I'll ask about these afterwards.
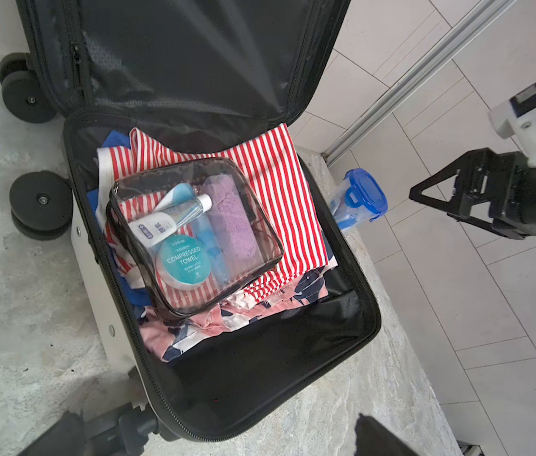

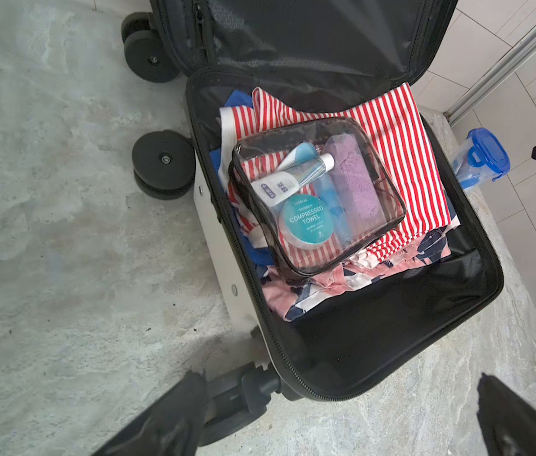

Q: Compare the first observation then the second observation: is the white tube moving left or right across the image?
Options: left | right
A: right
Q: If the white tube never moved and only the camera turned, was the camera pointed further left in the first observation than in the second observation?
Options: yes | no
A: no
